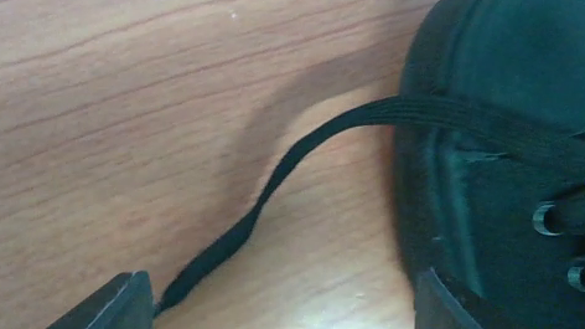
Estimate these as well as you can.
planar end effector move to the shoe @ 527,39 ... right: 0.064 meters, up: 0.039 meters
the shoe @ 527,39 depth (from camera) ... 0.128 meters
